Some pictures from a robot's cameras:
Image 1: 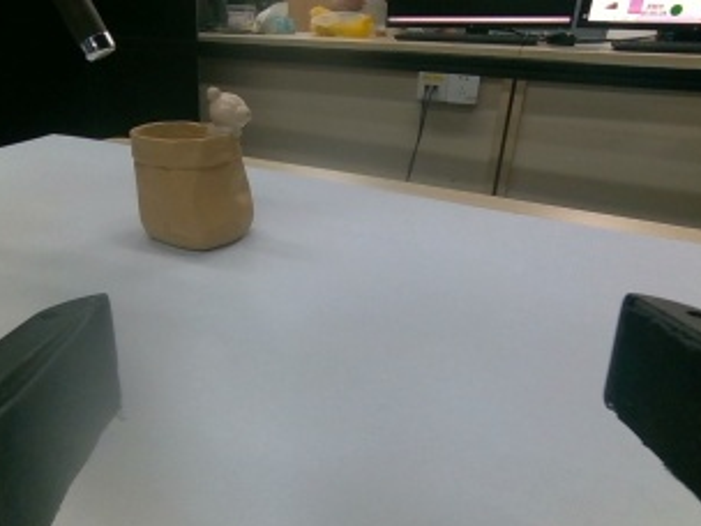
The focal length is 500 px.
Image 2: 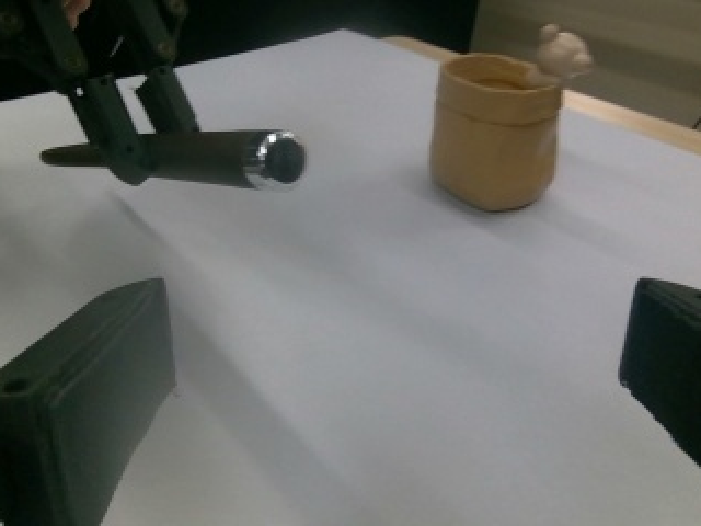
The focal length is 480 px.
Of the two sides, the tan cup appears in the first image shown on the left.
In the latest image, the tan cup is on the right.
